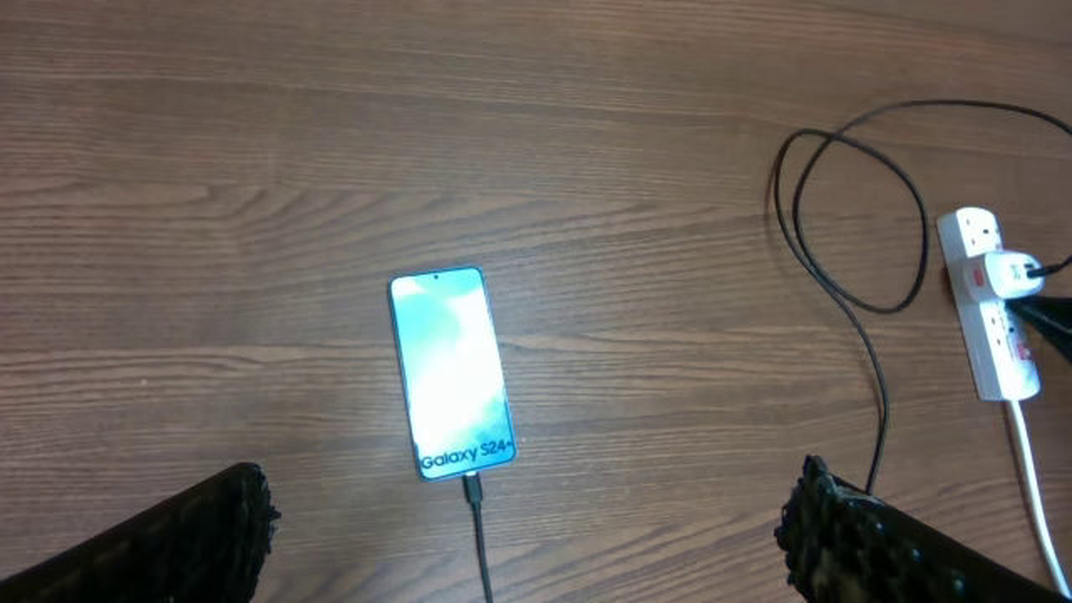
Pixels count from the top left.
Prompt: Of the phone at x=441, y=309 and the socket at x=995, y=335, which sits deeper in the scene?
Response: The socket

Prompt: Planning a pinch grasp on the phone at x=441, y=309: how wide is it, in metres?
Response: 0.076 metres

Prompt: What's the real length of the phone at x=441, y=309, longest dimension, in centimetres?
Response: 15.6 centimetres

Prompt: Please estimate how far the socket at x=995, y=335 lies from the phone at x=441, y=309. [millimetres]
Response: 568 millimetres

